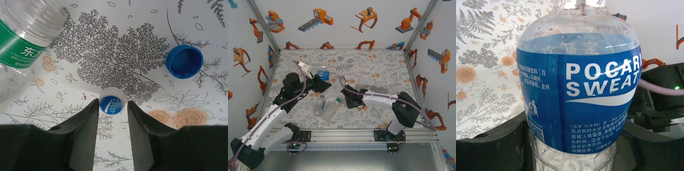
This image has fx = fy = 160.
Query: Seen from the camera, which is farther off, the blue-labelled bottle located at (579, 90) or pixel (656, 0)?
[a] pixel (656, 0)
[b] the blue-labelled bottle located at (579, 90)
Result: a
Query: Find the distance between pixel (629, 153) and the camera.
[a] 2 inches
[b] 5 inches
[c] 3 inches
Result: c
Query: Give me the direct distance from pixel (656, 0) to pixel (612, 47).
[a] 29 inches
[b] 55 inches
Result: a
Query: what depth is pixel (507, 88) at
[a] 10 inches
[b] 16 inches
Result: b
